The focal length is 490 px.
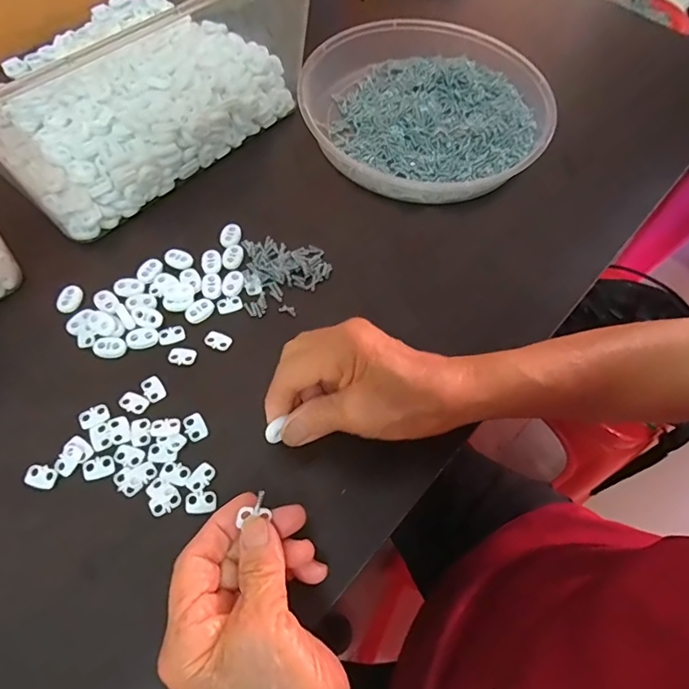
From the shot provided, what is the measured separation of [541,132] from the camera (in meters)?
0.445

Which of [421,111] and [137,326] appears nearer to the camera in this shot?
[137,326]

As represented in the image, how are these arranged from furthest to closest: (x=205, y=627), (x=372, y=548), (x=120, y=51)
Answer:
(x=120, y=51) → (x=372, y=548) → (x=205, y=627)

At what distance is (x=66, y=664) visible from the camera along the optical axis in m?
0.257

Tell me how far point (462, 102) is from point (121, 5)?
386 millimetres

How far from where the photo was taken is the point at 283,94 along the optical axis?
46.8 centimetres

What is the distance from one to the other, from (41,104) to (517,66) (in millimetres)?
456

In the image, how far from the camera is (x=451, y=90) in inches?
19.56

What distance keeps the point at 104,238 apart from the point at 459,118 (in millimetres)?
343

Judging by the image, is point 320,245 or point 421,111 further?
point 421,111

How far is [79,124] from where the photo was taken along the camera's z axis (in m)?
0.406

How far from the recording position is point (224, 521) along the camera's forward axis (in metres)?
0.254

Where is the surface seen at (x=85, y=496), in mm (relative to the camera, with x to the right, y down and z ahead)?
(-160, 94, 300)

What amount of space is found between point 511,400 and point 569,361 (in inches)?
1.85

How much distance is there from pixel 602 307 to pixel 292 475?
601mm

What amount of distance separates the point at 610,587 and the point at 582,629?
0.026 metres

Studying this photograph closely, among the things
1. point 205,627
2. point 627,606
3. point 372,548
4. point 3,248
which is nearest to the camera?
point 205,627

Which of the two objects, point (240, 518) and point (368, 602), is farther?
point (368, 602)

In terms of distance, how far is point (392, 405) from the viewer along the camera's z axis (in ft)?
0.863

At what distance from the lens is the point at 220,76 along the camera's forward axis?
0.426 m

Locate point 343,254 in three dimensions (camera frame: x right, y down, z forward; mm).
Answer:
(-1, -74, 402)

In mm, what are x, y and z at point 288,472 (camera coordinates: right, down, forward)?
(-36, 82, 312)

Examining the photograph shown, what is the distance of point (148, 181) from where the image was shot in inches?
15.69
